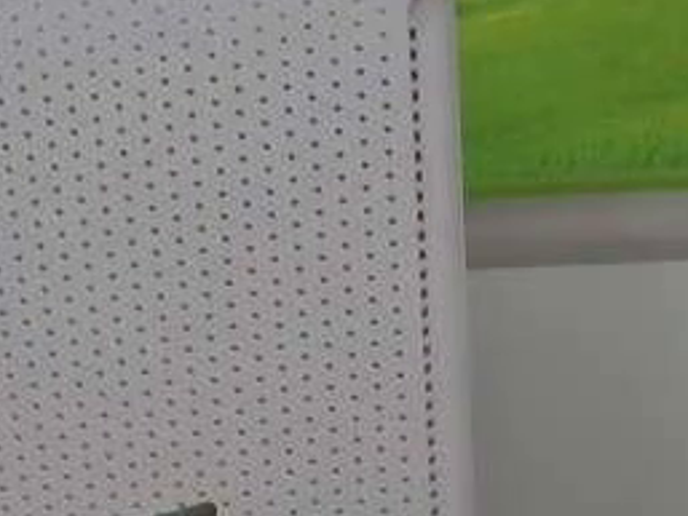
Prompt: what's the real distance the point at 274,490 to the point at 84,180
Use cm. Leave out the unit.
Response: 26.6

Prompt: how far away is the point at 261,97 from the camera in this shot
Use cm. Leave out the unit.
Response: 73.9

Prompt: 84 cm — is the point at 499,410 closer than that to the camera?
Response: no

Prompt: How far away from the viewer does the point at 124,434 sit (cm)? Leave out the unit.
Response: 79.6

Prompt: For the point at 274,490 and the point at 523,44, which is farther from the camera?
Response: point at 523,44

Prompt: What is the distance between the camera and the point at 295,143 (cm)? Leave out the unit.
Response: 74.1

